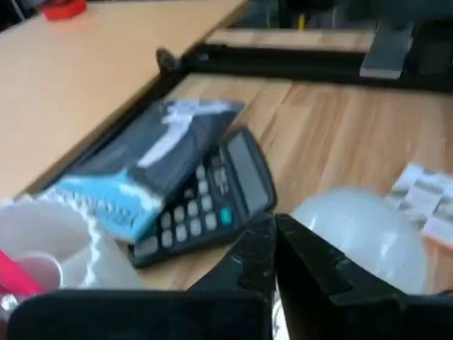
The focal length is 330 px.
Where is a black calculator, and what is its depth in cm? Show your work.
Location: (225, 195)
Opposite edges: (140, 267), (264, 160)
Span in the image = sqrt((264 - 140)**2 + (267 - 160)**2) = 164 px
True span ~ 14.2 cm
Distance from the camera = focal length * true span / span in the image = 330 * 14.2 / 164 = 28.6 cm
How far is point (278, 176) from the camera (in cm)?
34.5
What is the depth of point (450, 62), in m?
0.388
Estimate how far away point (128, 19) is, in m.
0.858
